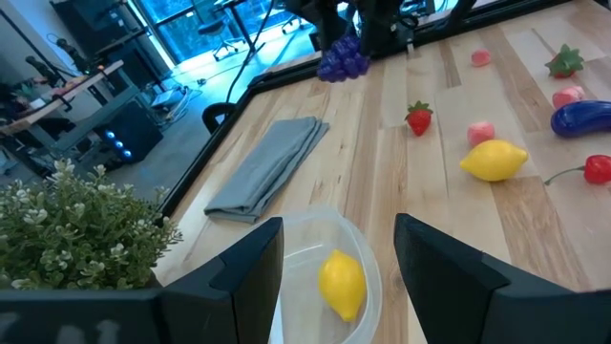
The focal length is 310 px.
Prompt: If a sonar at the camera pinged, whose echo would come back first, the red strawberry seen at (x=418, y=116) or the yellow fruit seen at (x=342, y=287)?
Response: the yellow fruit

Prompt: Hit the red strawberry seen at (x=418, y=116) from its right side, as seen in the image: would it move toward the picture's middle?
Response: yes

